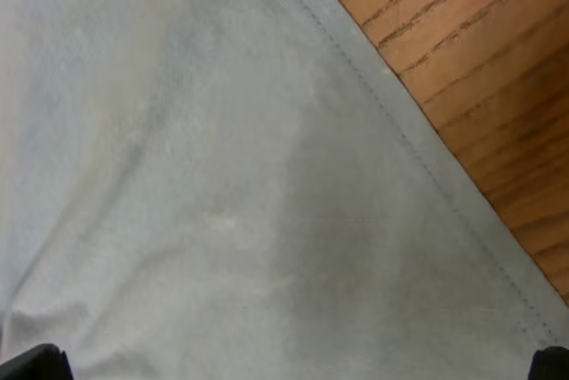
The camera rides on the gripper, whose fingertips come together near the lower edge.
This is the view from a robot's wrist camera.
(1) The grey cloth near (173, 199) is on the left or the right of the end effector? Answer in a sentence.
Solution: To grasp the grey cloth, the jaws have to slide left.
(2) Need depth of the grey cloth from the camera. Answer in a sentence.
Solution: The grey cloth lies at roughly 7.7 in from the camera.
